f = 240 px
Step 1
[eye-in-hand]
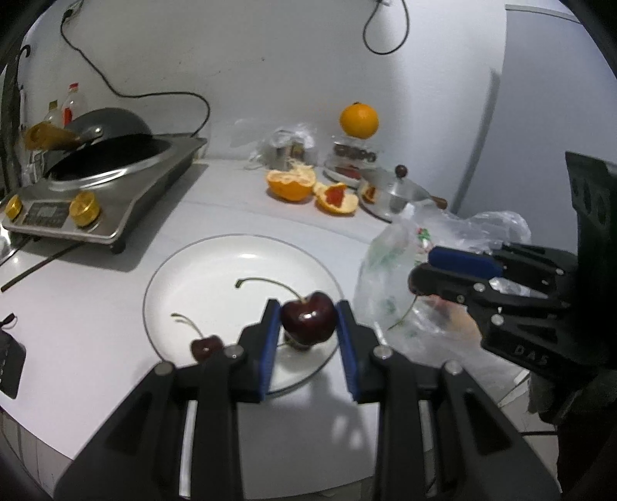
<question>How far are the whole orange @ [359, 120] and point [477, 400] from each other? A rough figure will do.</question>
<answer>556mm</answer>
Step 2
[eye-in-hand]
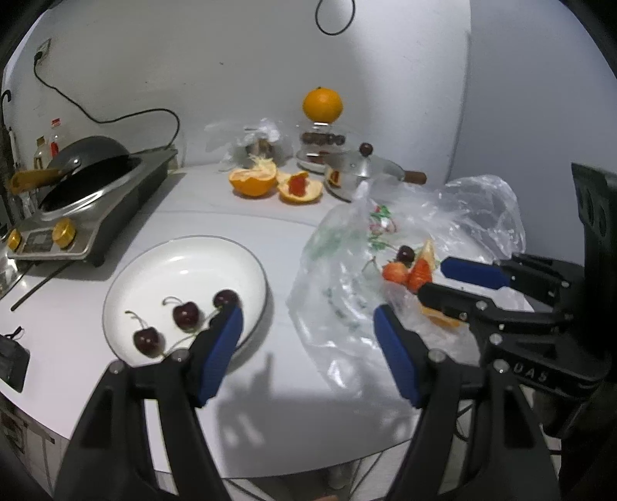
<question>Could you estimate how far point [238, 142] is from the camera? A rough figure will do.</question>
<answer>511mm</answer>
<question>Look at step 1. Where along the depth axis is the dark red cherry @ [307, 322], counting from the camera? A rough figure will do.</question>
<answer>109mm</answer>
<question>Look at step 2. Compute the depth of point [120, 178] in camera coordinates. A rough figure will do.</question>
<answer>306mm</answer>
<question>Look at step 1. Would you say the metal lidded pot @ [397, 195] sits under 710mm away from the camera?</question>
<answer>yep</answer>
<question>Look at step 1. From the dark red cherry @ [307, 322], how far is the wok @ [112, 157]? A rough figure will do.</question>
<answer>416mm</answer>
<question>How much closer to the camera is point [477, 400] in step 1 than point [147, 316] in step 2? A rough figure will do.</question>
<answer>156mm</answer>
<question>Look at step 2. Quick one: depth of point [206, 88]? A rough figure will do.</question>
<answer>492mm</answer>
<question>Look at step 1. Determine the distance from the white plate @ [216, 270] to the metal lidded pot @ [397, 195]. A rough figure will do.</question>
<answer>348mm</answer>
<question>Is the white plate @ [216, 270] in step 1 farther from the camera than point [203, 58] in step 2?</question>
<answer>nope</answer>
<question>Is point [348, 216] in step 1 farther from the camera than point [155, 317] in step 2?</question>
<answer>yep</answer>
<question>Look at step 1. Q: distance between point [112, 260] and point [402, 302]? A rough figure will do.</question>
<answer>351mm</answer>
